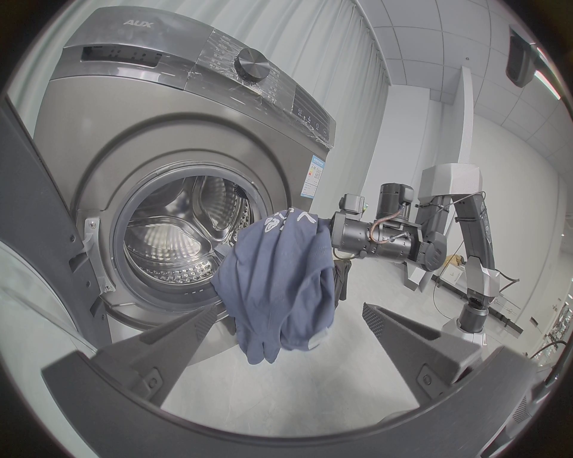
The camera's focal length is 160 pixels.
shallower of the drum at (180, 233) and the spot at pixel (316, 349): drum at (180, 233)
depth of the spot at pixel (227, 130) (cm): 21.1
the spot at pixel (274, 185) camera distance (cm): 32.9
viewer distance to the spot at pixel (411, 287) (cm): 139.1
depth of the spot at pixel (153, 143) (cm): 14.8
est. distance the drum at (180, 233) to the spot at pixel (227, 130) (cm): 43.4
